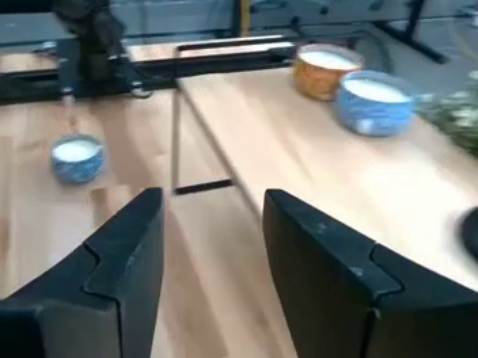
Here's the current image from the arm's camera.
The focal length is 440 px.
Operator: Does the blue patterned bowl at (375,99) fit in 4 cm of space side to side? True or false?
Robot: False
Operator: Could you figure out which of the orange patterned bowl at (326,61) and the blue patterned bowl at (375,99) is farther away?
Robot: The orange patterned bowl.
